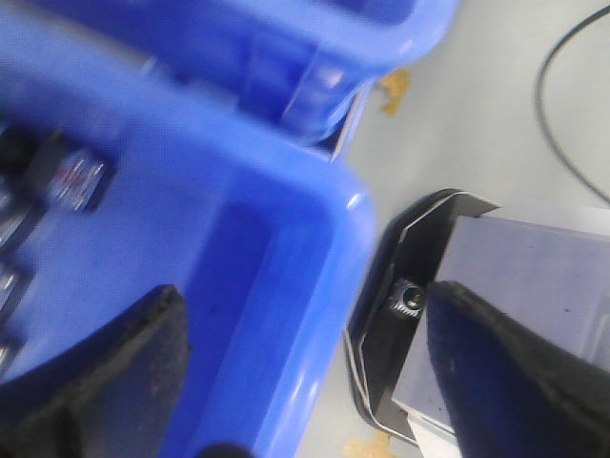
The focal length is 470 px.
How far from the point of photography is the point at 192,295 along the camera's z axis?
0.309m

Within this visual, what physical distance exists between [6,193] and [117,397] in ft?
0.685

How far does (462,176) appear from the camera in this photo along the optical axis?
1141 mm

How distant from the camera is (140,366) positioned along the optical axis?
8.7 cm

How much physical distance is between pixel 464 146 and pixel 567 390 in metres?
1.149

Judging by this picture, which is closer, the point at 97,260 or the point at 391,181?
the point at 97,260

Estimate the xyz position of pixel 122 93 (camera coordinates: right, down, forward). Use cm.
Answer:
(-6.2, -3.9, 16.0)

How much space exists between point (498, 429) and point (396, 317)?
905mm

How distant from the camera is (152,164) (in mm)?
275

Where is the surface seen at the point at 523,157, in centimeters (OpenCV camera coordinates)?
(53.7, -12.3, 116.0)

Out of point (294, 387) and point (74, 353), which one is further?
point (294, 387)

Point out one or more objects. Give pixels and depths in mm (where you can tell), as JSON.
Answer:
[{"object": "knurled screw", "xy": [409, 299], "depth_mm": 934}, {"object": "black cable", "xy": [541, 107]}, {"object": "blue box", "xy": [287, 248]}]

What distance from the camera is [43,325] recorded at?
29.4 centimetres

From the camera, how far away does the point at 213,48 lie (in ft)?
0.791

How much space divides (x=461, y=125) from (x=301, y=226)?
102.5 cm

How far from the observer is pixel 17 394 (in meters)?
0.066

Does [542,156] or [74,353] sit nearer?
[74,353]

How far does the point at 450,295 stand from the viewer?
105 millimetres
